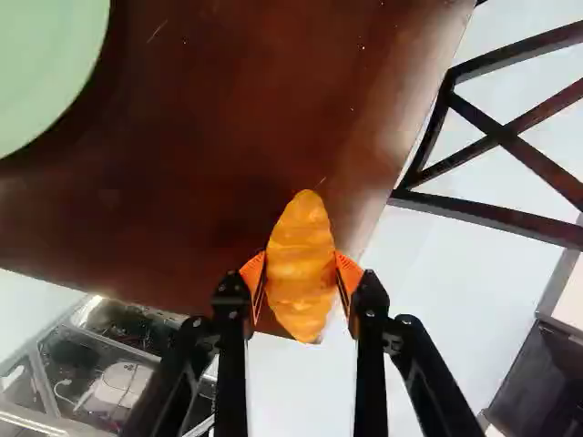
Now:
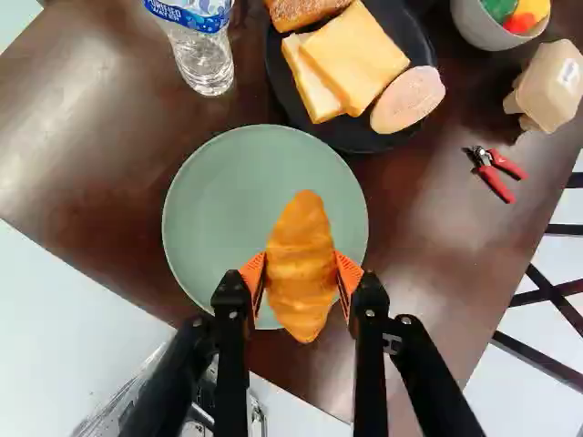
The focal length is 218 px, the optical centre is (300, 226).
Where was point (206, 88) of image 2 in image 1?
out of view
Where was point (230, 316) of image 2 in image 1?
on the gripper
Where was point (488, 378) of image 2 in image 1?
[449, 270]
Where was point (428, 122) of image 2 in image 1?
out of view
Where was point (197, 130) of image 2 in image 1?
out of view
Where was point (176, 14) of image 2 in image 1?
out of view
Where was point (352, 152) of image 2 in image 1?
out of view
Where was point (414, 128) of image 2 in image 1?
out of view
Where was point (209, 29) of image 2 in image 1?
out of view
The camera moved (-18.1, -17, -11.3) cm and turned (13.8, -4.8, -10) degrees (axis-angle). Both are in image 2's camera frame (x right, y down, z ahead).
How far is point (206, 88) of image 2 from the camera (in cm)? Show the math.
Same point in image 1: out of view, so can't triangulate
Depth by eye ~ 26.3 cm
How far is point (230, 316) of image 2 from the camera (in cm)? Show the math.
Same point in image 1: it moves with the camera, so can't triangulate
Depth by eye ~ 12.2 cm
